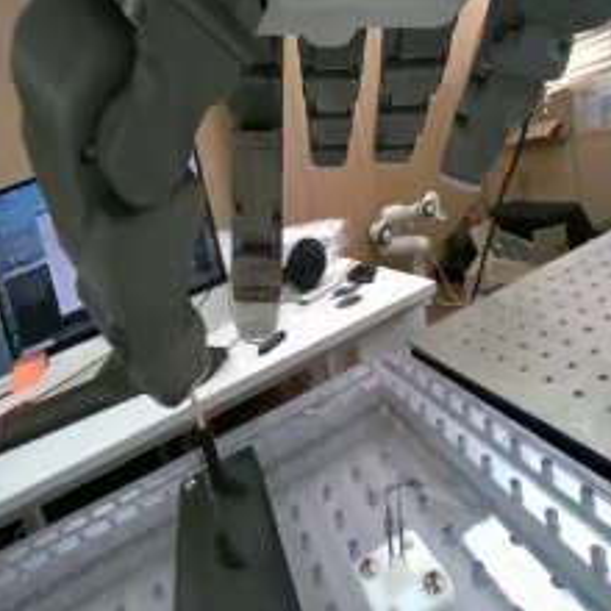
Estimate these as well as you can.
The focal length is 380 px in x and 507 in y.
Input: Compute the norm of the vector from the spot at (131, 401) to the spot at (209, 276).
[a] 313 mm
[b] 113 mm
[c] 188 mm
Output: [a] 313 mm
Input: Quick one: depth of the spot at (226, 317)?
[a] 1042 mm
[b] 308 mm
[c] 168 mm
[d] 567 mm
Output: [a] 1042 mm
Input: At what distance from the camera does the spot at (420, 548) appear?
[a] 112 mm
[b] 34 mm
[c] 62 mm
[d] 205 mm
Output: [d] 205 mm
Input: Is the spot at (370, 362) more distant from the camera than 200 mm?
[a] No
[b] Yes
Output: [b] Yes
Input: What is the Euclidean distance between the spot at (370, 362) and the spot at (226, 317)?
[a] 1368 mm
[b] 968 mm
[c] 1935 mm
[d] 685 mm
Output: [d] 685 mm
